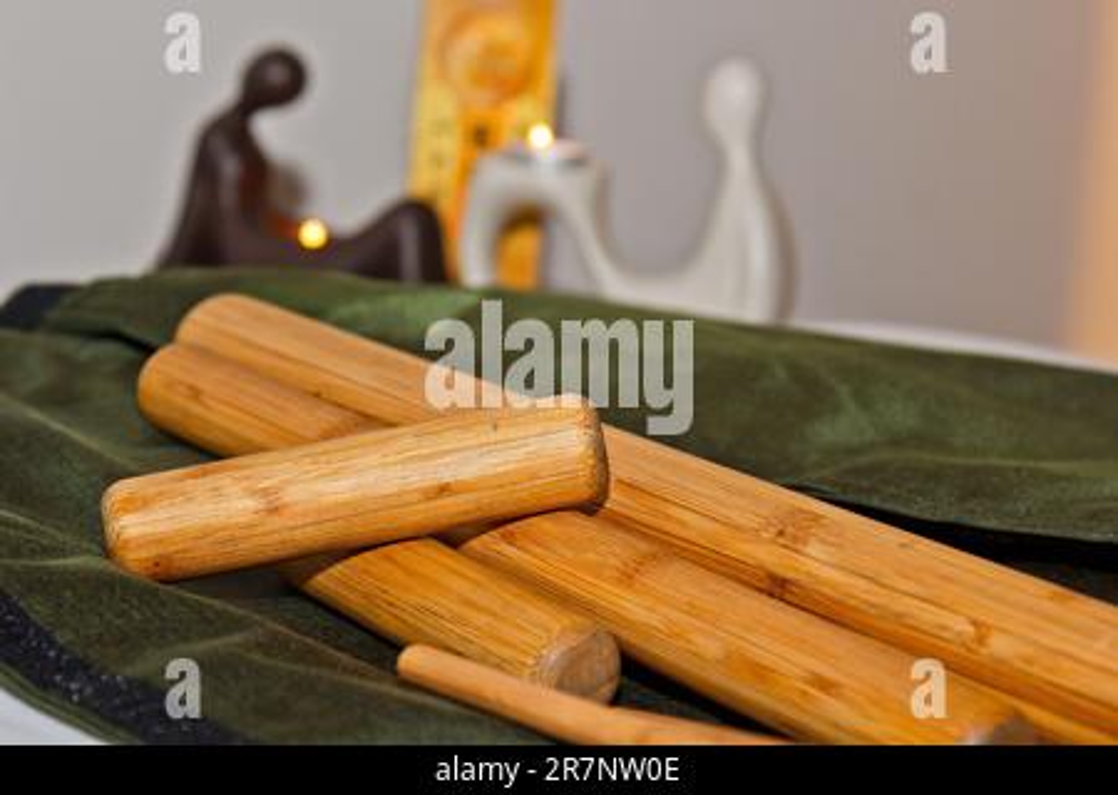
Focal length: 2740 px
The width of the thin bamboo stick at (x=555, y=706) is 1.3 centimeters.
The breadth of the blurred brown figurine is about 15.2 centimeters.
The blurred brown figurine lies at roughly 149.9 centimeters from the camera.
